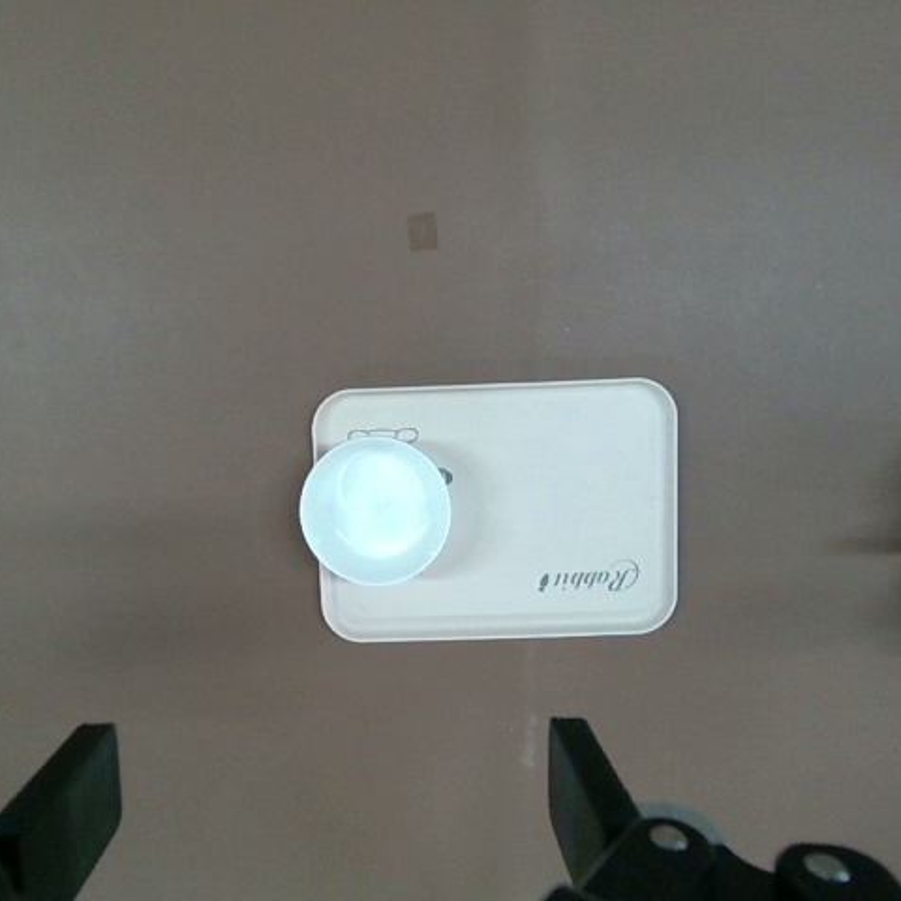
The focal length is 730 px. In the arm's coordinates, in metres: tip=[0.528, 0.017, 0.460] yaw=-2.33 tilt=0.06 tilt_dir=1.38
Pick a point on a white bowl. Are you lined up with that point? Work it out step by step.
White bowl: pixel (374, 507)
Going straight down, the gripper lands at: (400, 468)
Gap right in the image ≈ -0.022 m
Gap up in the image ≈ -0.033 m
Image right, in the arm's axes = (cos(yaw), sin(yaw)) = (cos(-2.33), sin(-2.33)) = (-0.688, -0.725)
Image up, in the arm's axes = (-sin(yaw), cos(yaw)) = (0.725, -0.688)
Move = gap right × image right + gap up × image up = -0.022 × (-0.688, -0.725) + (-0.033) × (0.725, -0.688) = (-0.009, 0.039) m
Target = tip + move = (0.528, 0.017) + (-0.009, 0.039) = (0.519, 0.056) m
Distance to move = √((-0.009)² + 0.039²) = 0.040 m
Lined up (within 0.02 m)? 0.040 ≥ 0.02, so no
